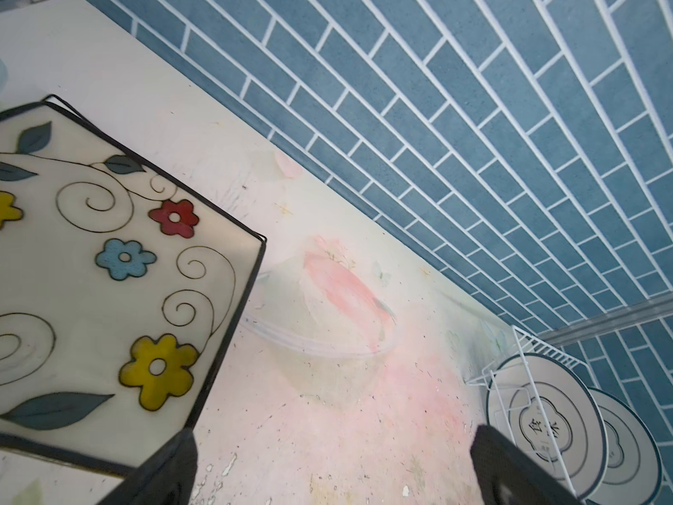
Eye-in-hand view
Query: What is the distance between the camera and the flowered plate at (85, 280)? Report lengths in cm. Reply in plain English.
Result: The picture puts the flowered plate at (85, 280) at a depth of 19.7cm.
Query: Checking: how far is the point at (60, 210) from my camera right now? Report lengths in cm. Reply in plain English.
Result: The point at (60, 210) appears at a camera distance of 21.1cm.
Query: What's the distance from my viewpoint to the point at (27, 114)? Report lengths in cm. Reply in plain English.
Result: The point at (27, 114) sits 23.0cm from the camera.
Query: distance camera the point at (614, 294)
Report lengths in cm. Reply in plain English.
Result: The point at (614, 294) sits 67.0cm from the camera.
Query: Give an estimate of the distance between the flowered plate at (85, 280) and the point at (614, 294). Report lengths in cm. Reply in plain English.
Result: A string stretched from the flowered plate at (85, 280) to the point at (614, 294) would measure 96.4cm.
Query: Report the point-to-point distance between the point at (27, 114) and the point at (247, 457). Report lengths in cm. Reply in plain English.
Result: The 3D distance between the point at (27, 114) and the point at (247, 457) comes to 31.5cm.
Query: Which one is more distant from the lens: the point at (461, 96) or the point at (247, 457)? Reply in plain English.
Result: Between the point at (461, 96) and the point at (247, 457), the one lying at greater depth is the point at (461, 96).
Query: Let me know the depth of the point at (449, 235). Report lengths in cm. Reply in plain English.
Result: The point at (449, 235) sits 60.5cm from the camera.
